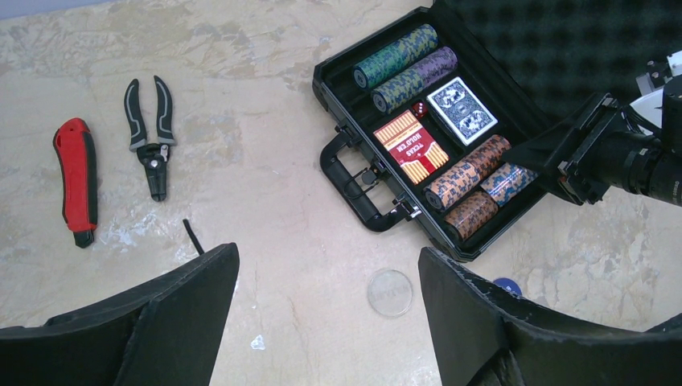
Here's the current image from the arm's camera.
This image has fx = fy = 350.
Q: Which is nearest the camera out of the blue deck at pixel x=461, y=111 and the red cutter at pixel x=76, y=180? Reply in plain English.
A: Of the blue deck at pixel x=461, y=111 and the red cutter at pixel x=76, y=180, the camera is closer to the red cutter.
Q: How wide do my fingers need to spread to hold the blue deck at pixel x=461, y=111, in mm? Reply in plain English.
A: The true width of the blue deck at pixel x=461, y=111 is 92 mm.
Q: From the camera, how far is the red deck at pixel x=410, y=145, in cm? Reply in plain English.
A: The camera is separated from the red deck at pixel x=410, y=145 by 47.4 cm.
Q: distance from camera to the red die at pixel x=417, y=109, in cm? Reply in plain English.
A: The red die at pixel x=417, y=109 has a depth from the camera of 49.5 cm.
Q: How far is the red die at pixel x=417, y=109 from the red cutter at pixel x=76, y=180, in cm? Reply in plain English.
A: The red cutter at pixel x=76, y=180 lies at a distance from the red die at pixel x=417, y=109 of about 44.7 cm.
